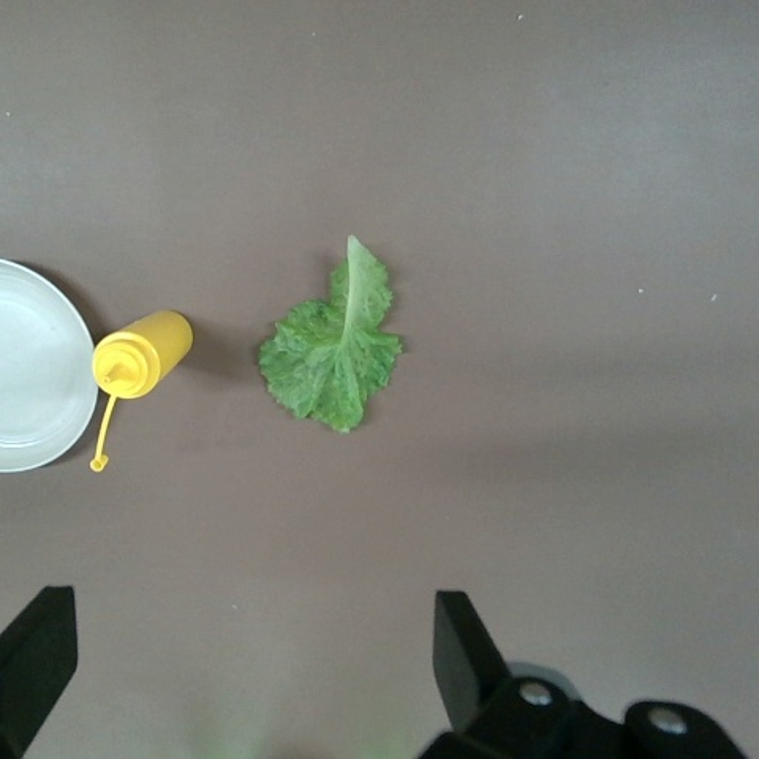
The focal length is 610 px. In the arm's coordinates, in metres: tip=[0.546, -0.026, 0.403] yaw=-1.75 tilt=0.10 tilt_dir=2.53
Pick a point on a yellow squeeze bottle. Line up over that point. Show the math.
Yellow squeeze bottle: pixel (136, 354)
Spot straight below the gripper: (302, 359)
Gap right in the picture ≈ -0.107 m
Gap up in the picture ≈ 0.026 m
Picture right, in the arm's axes = (cos(yaw), sin(yaw)) = (cos(-1.75), sin(-1.75)) = (-0.178, -0.984)
Picture up, in the arm's axes = (-sin(yaw), cos(yaw)) = (0.984, -0.178)
Move = gap right · picture right + gap up · picture up = -0.107 · (-0.178, -0.984) + 0.026 · (0.984, -0.178) = (0.045, 0.101) m
Goal = tip + move = (0.546, -0.026) + (0.045, 0.101) = (0.591, 0.075) m
Length of the move = √(0.045² + 0.101²) = 0.111 m
Lined up already (within 0.02 m)? 0.111 ≥ 0.02, so no
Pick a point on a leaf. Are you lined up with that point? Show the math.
Leaf: pixel (326, 359)
Spot straight below the gripper: (302, 359)
Gap right in the picture ≈ 0.021 m
Gap up in the picture ≈ 0.001 m
Picture right, in the arm's axes = (cos(yaw), sin(yaw)) = (cos(-1.75), sin(-1.75)) = (-0.178, -0.984)
Picture up, in the arm's axes = (-sin(yaw), cos(yaw)) = (0.984, -0.178)
Move = gap right · picture right + gap up · picture up = 0.021 · (-0.178, -0.984) + 0.001 · (0.984, -0.178) = (-0.003, -0.021) m
Goal = tip + move = (0.546, -0.026) + (-0.003, -0.021) = (0.543, -0.047) m
Length of the move = √((-0.003)² + (-0.021)²) = 0.021 m
Lined up (within 0.02 m)? 0.021 ≥ 0.02, so no
